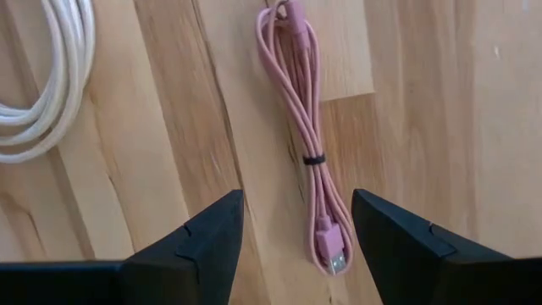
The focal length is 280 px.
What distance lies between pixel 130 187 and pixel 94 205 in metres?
0.037

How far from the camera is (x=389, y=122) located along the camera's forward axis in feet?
0.521

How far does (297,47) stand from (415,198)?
0.372ft

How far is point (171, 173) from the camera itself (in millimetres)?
190

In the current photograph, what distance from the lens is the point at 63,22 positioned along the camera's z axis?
0.153 meters

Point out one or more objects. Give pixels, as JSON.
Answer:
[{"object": "pink USB cable", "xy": [309, 152]}]

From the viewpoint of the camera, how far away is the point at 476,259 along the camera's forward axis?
0.185ft

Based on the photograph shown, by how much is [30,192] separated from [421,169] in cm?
28.7

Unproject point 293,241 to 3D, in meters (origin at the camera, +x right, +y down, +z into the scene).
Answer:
(0.012, 0.060, 0.186)

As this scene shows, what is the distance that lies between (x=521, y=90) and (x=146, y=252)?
7.41 inches

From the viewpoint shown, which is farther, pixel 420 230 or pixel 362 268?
pixel 362 268

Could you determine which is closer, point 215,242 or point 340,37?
point 215,242

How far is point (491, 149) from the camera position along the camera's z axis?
6.02 inches

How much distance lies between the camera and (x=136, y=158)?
0.631ft

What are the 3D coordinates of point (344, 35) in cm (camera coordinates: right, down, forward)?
(3.8, -6.6, 15.3)

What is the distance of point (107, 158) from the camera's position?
196 millimetres

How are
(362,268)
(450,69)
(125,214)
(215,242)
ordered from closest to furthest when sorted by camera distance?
(215,242) → (450,69) → (362,268) → (125,214)

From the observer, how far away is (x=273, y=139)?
0.567ft
